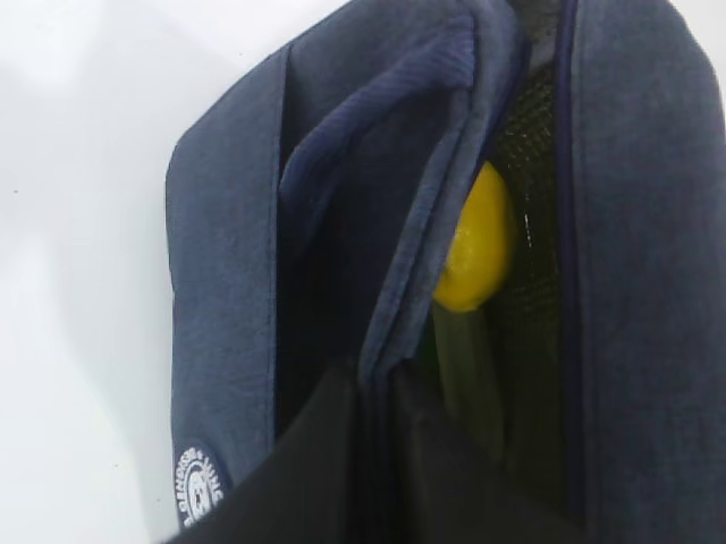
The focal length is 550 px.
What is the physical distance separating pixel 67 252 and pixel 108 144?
4.7 cm

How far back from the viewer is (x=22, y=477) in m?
0.19

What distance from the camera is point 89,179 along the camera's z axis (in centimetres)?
22.1

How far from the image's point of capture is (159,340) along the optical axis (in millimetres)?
220

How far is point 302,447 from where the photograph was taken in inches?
3.34

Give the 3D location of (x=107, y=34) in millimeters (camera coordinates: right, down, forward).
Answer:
(-109, -94, 237)

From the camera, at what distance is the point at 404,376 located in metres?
0.10

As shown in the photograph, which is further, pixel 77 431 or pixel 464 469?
pixel 77 431

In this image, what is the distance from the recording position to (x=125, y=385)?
21.2 cm

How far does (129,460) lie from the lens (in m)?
0.21

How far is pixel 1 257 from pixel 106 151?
0.06 m

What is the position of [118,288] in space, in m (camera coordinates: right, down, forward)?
(-0.096, 0.013, 0.217)

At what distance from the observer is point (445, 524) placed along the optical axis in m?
0.06

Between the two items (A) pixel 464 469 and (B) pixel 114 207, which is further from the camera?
(B) pixel 114 207

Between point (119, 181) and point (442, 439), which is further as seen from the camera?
point (119, 181)

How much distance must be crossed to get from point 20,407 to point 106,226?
7.1 centimetres

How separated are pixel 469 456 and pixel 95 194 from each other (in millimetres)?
193

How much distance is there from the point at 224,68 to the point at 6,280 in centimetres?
12.7

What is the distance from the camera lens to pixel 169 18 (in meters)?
0.25

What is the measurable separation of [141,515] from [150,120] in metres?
0.15

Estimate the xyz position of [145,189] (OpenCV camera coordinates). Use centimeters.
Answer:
(-9.0, -2.7, 23.0)
